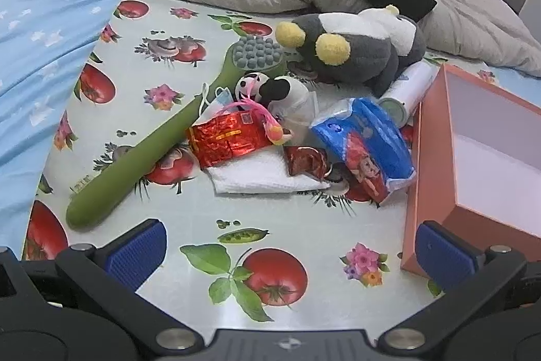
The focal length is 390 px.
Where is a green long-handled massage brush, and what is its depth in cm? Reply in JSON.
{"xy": [90, 206], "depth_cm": 35.6}
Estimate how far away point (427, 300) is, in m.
0.401
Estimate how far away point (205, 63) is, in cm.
63.1
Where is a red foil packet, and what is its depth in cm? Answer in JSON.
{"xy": [236, 134], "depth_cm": 48.4}
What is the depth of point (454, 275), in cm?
10.7
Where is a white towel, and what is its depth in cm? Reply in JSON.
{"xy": [259, 171], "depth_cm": 47.6}
